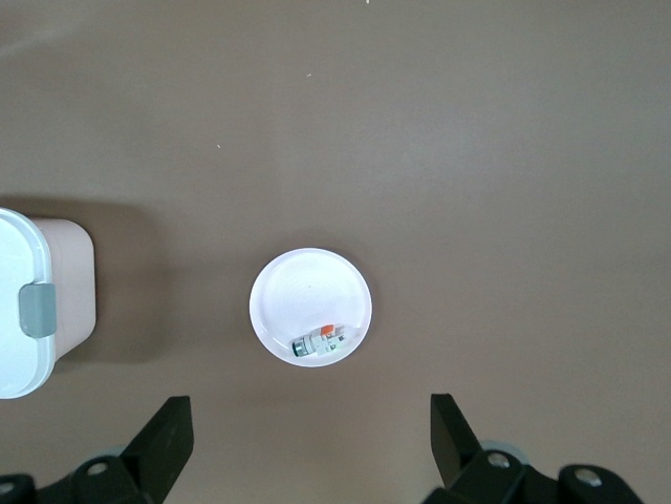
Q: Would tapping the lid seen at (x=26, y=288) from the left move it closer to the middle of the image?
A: Yes
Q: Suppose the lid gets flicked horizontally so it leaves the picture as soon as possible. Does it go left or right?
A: Left
